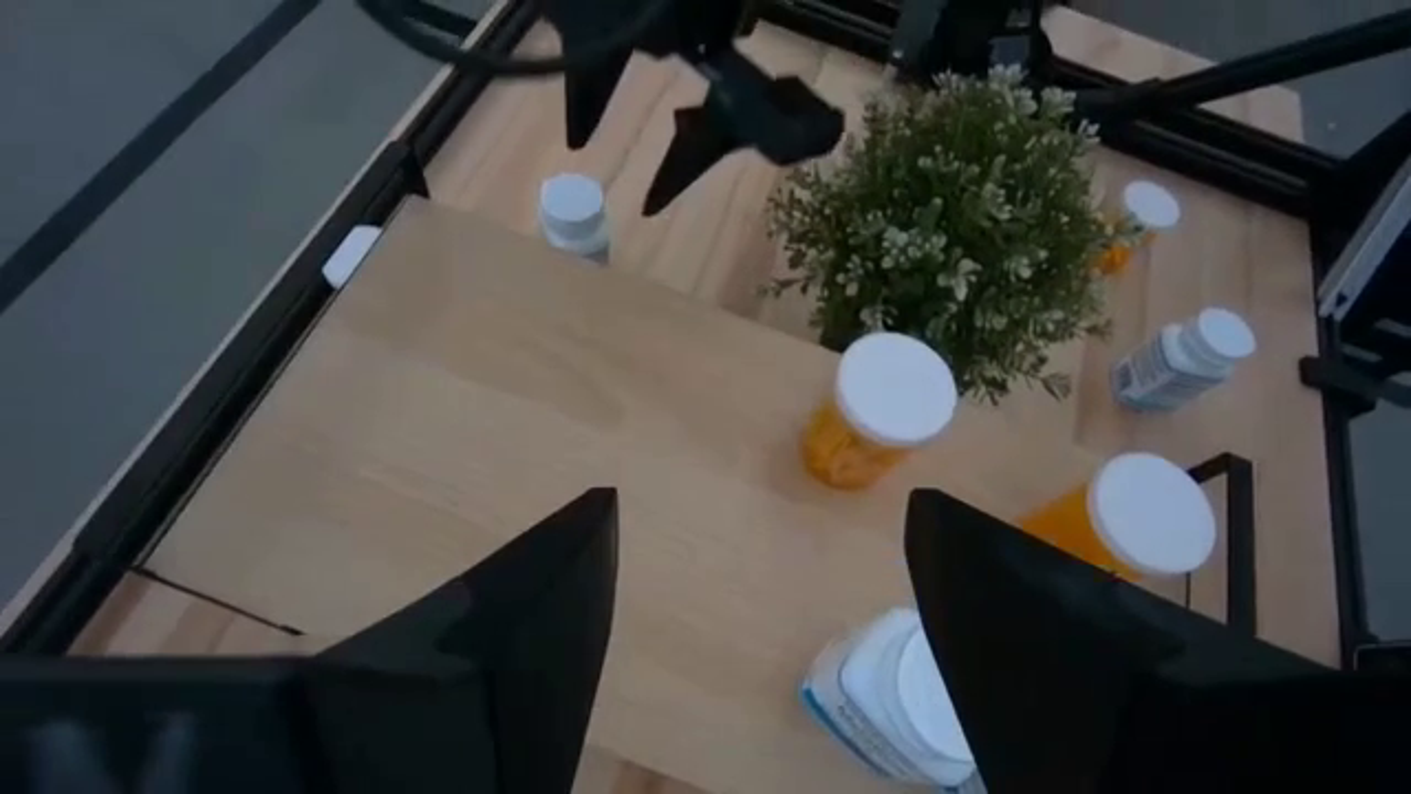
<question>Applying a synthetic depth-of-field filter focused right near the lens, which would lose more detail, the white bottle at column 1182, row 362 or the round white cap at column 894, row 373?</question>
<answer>The white bottle.</answer>
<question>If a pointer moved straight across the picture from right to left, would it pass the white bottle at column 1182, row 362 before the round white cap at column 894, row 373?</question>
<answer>Yes.</answer>
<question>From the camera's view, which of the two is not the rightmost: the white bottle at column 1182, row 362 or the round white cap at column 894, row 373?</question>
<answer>The round white cap.</answer>
